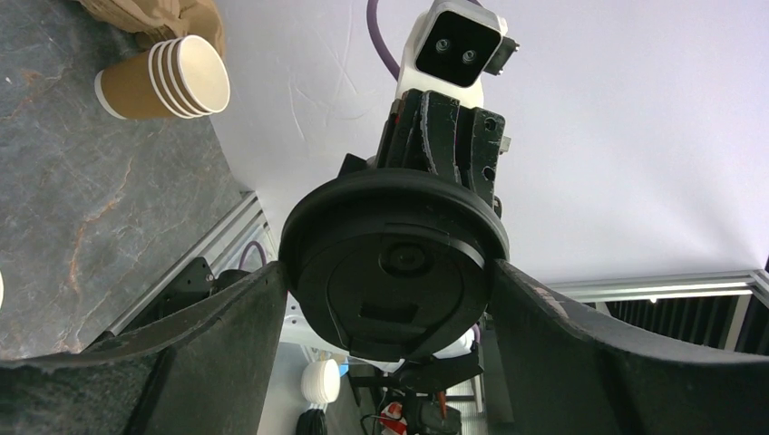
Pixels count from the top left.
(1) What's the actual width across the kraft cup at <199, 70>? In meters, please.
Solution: Around 0.085 m
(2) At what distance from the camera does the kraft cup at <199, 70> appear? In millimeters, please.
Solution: Around 448 mm
